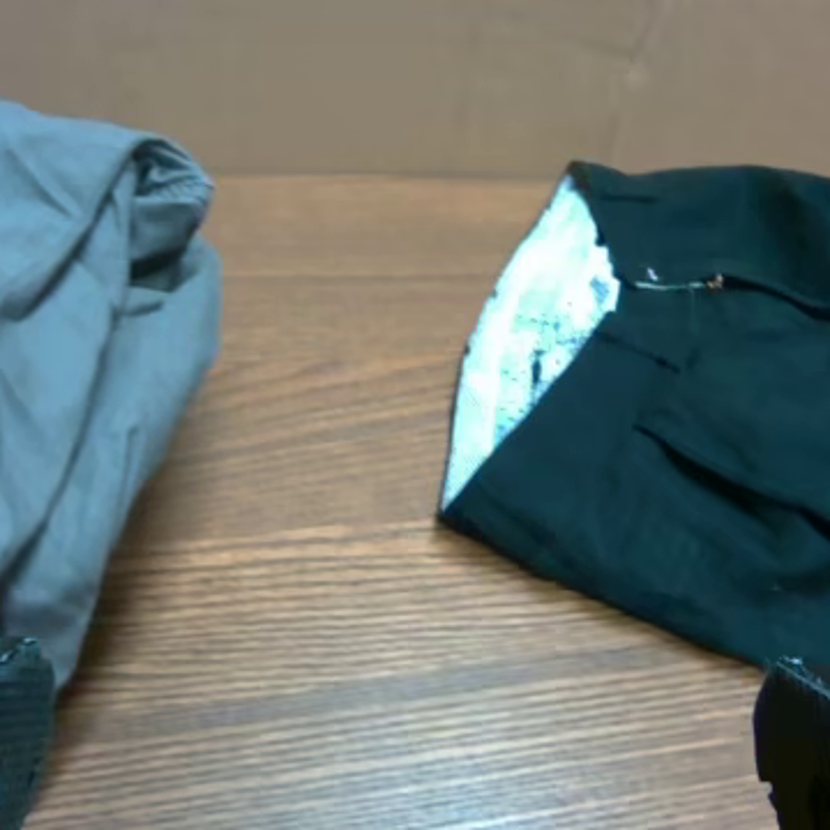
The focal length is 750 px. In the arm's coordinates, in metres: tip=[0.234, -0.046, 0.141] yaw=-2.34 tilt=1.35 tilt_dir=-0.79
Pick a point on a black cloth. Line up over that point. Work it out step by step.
Black cloth: pixel (819, 464)
Spot straight below the gripper: below the image
Offset right in the image ≈ 0.203 m
Offset up in the image ≈ 0.200 m
Image right, in the arm's axes = (cos(yaw), sin(yaw)) = (cos(-2.34), sin(-2.34)) = (-0.696, -0.718)
Image up, in the arm's axes = (-sin(yaw), cos(yaw)) = (0.718, -0.696)
Move = offset right × image right + offset up × image up = 0.203 × (-0.696, -0.718) + 0.200 × (0.718, -0.696) = (0.002, -0.285) m
Goal = tip + move = (0.234, -0.046) + (0.002, -0.285) = (0.236, -0.331) m
Distance to move = √(0.002² + (-0.285)²) = 0.285 m
Lined up to begin with (within 0.02 m)? 0.285 ≥ 0.02, so no
